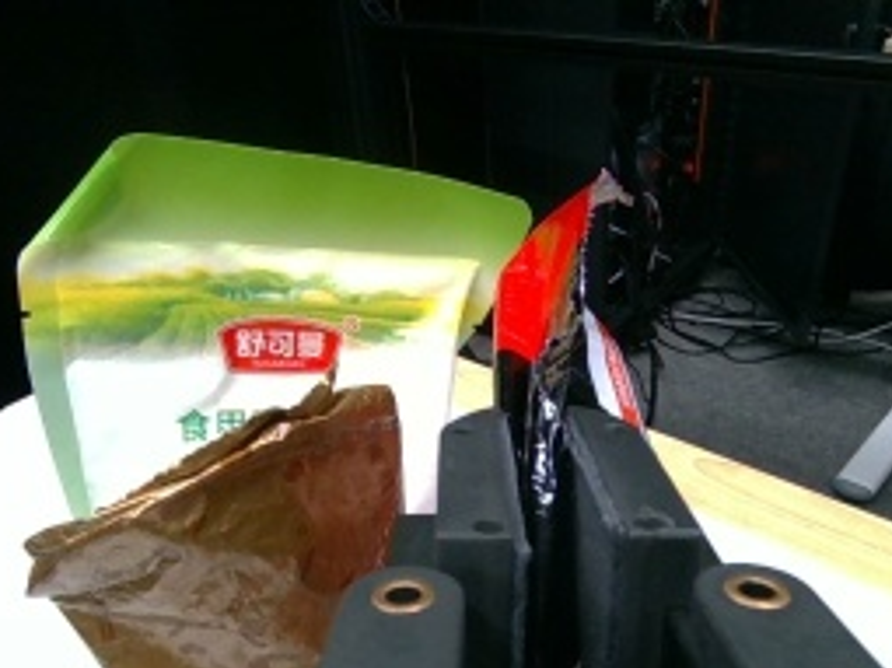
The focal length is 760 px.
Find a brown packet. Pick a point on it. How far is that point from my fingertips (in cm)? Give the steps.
Where the fingertips would meet: at (527, 463), depth ~ 11.2 cm
Brown packet: at (197, 578), depth ~ 16.3 cm
Ahead = object depth - fingertip depth = 16.3 - 11.2 = 5.1 cm
Right of the fingertips ~ -6.7 cm
Down from the fingertips ~ 2.8 cm
Straight-line distance = sqrt(ahead**2 + right**2 + down**2) = sqrt(5.1**2 + (-6.7)**2 + 2.8**2) = 8.9 cm
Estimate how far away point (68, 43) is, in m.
1.08
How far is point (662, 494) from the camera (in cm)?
8.1
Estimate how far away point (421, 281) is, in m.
0.27
